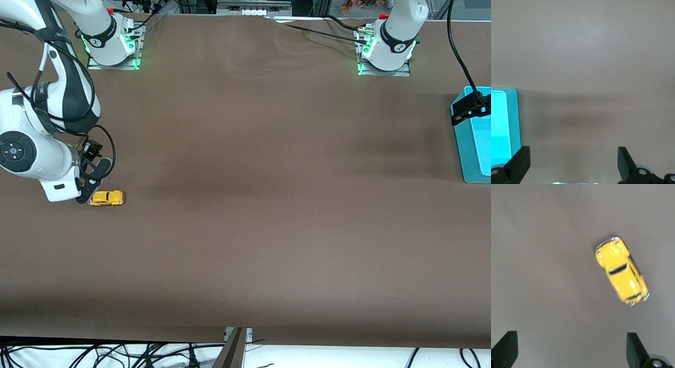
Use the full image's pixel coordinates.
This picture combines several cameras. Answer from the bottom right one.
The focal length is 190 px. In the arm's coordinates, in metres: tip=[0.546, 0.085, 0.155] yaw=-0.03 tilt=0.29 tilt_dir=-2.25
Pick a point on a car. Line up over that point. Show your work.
Car: pixel (623, 278)
Going straight down, the gripper lands at: (594, 273)
Offset right in the image: about 0.045 m
Offset up in the image: about 0.008 m, after correcting for the viewing angle (in raw pixels, the point is below the landing spot)
Image right, in the arm's axes = (cos(yaw), sin(yaw)) = (cos(-0.03), sin(-0.03)) = (1.000, -0.030)
Image up, in the arm's axes = (-sin(yaw), cos(yaw)) = (0.030, 1.000)
Move = offset right * image right + offset up * image up = 0.045 * (1.000, -0.030) + 0.008 * (0.030, 1.000) = (0.045, 0.007) m
Target = tip + move = (0.546, 0.085) + (0.045, 0.007) = (0.591, 0.092) m
Distance to move = sqrt(0.045^2 + 0.007^2) = 0.046 m
Lined up before moving (within 0.02 m)? 0.046 >= 0.02, so no
